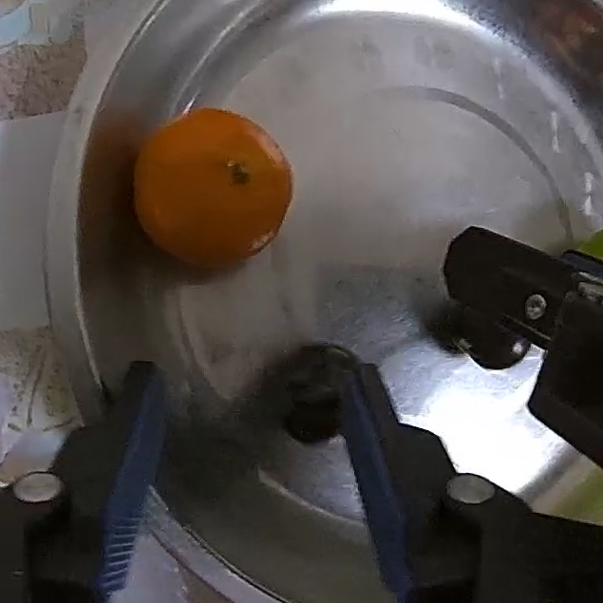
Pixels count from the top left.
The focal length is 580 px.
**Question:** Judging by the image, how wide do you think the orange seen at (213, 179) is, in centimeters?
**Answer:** 3.8 centimeters

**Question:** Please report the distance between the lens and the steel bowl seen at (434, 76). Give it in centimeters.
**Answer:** 19.1 centimeters

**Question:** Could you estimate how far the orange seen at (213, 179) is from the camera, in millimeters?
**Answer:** 133 millimeters

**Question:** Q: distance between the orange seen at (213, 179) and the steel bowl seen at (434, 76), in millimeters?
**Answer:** 102 millimeters

